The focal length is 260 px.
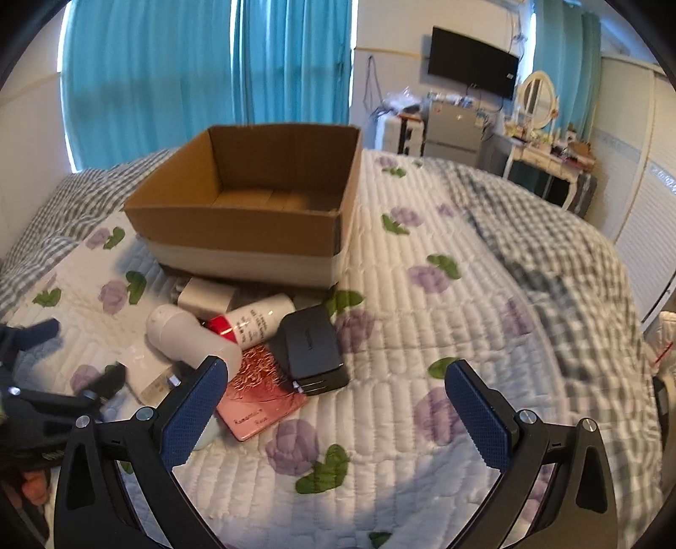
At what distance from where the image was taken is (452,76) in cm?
127.6

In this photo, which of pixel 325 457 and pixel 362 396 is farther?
pixel 362 396

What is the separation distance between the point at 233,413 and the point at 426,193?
383 millimetres

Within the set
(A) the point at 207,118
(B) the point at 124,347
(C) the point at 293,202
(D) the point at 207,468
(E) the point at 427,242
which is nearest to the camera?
(D) the point at 207,468

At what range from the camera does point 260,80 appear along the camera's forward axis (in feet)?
4.997

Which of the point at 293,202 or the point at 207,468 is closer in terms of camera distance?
the point at 207,468

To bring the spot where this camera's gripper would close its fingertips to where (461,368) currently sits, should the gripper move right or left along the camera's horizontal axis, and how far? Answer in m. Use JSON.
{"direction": "right", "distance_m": 0.046}

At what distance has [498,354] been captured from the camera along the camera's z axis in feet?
0.545

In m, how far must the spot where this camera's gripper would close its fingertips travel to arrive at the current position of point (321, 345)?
0.064

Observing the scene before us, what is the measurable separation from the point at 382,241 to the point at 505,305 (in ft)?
0.510

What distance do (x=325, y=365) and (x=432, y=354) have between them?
8.5 centimetres

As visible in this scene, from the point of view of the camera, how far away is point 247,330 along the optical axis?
0.648 ft

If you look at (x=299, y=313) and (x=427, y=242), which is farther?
(x=427, y=242)

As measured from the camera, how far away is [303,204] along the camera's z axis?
0.330 m

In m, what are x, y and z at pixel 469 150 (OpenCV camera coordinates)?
(0.867, -0.879, 1.397)

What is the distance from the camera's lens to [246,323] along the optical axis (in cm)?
19.8

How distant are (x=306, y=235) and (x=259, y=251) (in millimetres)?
43

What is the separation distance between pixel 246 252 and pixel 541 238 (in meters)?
0.359

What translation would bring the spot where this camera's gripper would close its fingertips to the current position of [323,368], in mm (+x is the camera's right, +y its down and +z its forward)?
(-11, 23, 49)

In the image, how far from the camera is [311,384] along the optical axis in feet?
0.597

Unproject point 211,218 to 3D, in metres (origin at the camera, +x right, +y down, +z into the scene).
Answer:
(-0.093, -0.048, 0.173)

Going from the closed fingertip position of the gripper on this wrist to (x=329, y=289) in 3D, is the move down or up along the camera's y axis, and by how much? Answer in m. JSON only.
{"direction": "up", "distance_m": 0.031}

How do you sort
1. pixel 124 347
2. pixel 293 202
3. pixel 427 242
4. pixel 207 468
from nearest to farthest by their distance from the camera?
1. pixel 207 468
2. pixel 124 347
3. pixel 427 242
4. pixel 293 202

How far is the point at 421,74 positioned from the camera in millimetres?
1343

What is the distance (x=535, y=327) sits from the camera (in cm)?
15.6

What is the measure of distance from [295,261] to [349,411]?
0.401ft

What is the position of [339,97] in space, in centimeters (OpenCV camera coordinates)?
(1.4, -143.1, 163.5)
